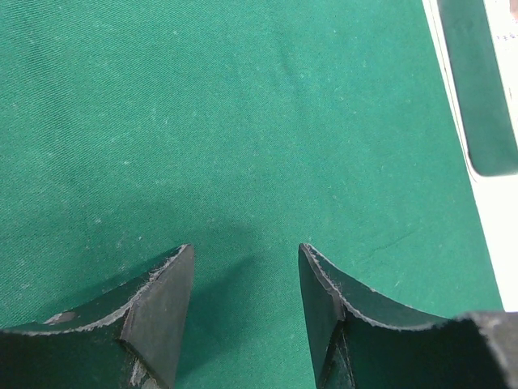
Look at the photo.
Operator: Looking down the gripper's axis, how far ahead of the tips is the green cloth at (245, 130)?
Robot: Looks like 6.4 cm.
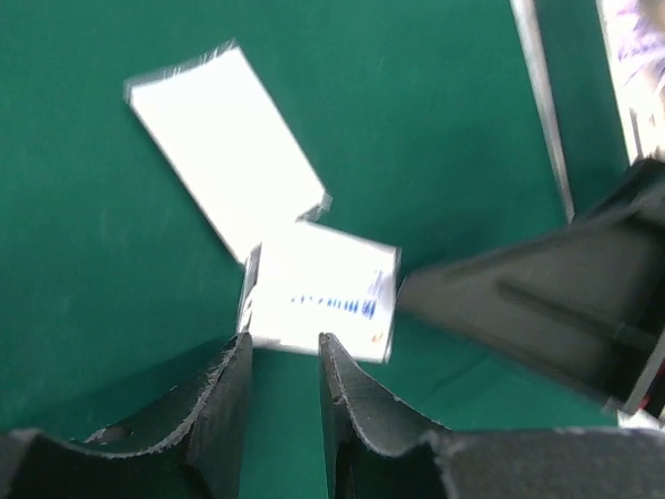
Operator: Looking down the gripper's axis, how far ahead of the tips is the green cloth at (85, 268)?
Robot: Looks like 0.9 cm.
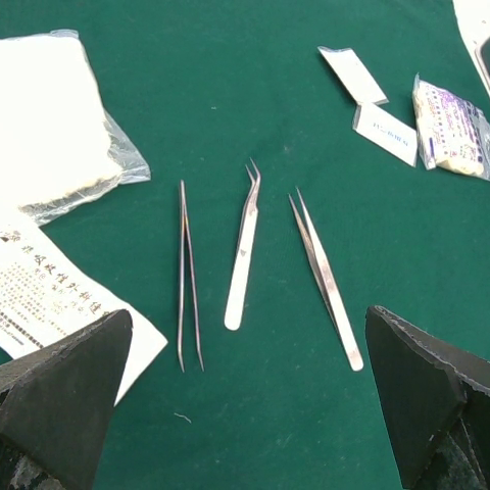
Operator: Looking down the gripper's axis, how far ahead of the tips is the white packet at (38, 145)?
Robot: Looks like 10.8 cm.
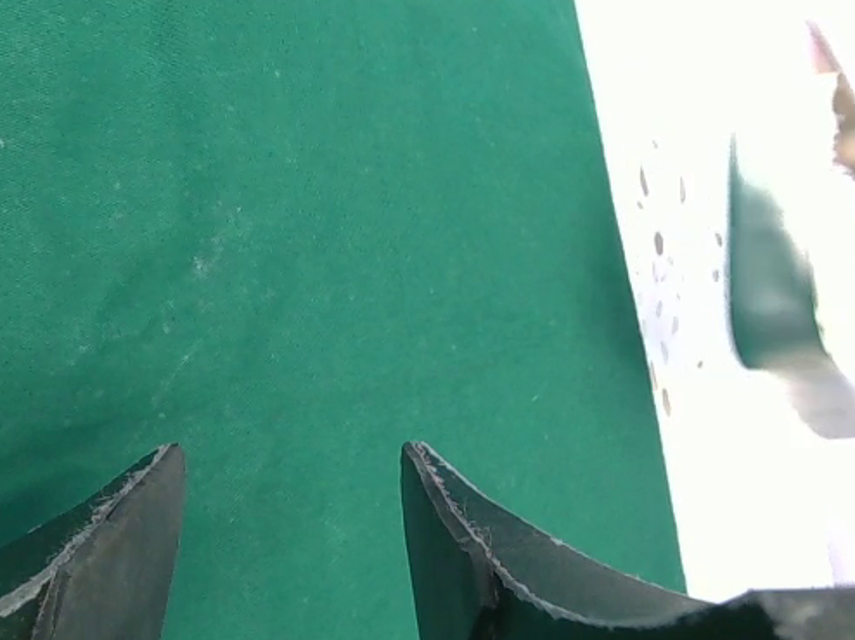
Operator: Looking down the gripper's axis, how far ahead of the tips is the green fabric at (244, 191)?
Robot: Looks like 10.3 cm.
